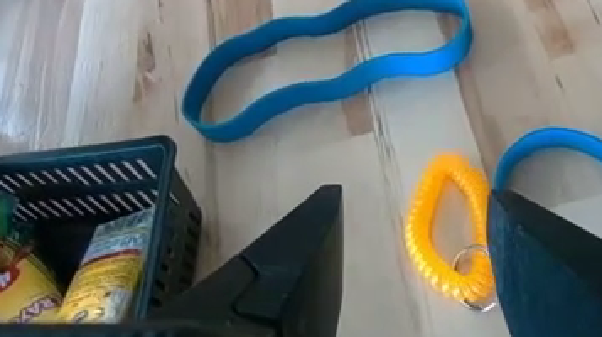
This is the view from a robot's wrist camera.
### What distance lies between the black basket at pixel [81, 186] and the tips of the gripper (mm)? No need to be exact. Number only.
193

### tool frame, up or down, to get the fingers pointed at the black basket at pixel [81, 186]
down

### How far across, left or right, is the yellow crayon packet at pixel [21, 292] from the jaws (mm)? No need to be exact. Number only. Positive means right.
-158

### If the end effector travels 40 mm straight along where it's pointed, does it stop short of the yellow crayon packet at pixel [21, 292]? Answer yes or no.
Yes

